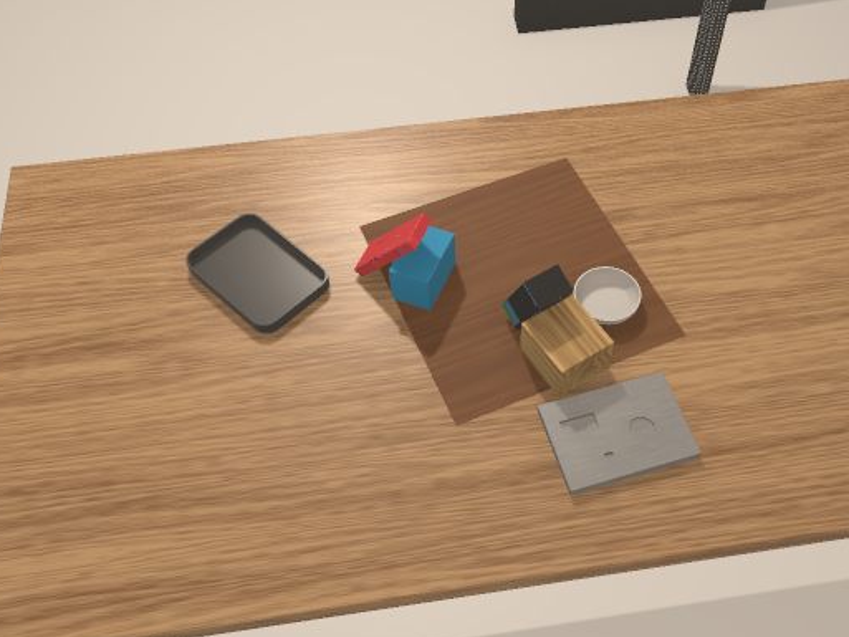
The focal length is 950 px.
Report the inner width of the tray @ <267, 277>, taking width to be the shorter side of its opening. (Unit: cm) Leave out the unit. 11.2
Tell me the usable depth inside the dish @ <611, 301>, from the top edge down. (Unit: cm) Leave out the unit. 1.9
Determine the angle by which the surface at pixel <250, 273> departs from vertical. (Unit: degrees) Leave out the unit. 90
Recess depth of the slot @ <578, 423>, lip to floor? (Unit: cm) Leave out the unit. 0.5
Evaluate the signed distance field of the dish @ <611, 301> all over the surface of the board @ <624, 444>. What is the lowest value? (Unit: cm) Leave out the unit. 8.1
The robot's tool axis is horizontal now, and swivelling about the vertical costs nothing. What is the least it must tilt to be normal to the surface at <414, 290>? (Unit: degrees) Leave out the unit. 0
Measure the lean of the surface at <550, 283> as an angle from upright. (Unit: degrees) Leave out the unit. 65
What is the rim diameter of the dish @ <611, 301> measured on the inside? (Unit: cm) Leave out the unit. 8.1
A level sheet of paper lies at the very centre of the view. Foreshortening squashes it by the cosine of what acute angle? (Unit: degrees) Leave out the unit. 35
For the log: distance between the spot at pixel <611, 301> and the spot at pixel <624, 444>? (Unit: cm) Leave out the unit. 21.0
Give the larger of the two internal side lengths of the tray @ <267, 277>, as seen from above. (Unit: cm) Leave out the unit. 16.2
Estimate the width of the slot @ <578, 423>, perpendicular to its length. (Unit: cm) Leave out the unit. 1.9
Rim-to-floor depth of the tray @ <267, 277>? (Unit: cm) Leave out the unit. 1.5
